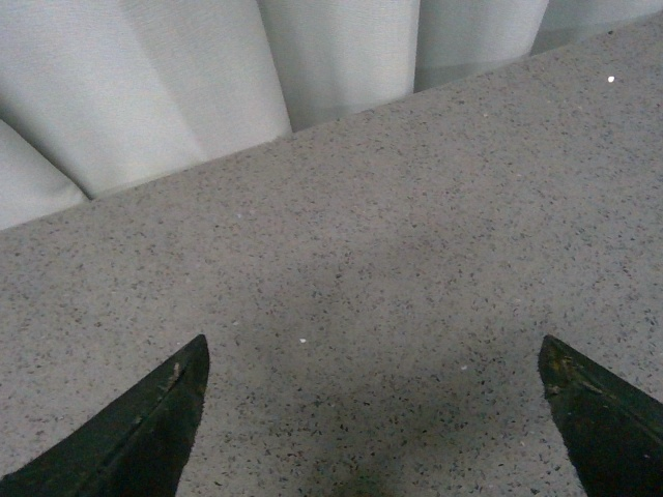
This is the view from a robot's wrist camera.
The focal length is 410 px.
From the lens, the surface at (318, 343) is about 24 centimeters away.
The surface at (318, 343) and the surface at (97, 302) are 15 centimeters apart.
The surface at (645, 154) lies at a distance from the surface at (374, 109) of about 19 centimeters.
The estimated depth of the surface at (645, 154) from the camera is 28 centimeters.
